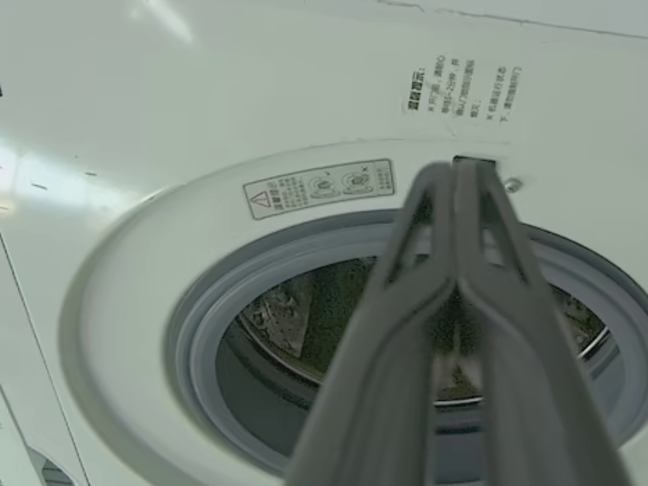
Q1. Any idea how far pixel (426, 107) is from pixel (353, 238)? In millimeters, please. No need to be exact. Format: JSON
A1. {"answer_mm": 113}

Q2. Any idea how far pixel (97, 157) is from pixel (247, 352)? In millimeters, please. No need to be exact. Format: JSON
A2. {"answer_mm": 285}

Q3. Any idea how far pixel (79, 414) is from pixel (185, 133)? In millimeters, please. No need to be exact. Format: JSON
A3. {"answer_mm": 282}

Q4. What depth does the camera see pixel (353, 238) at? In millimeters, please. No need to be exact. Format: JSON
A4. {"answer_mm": 391}

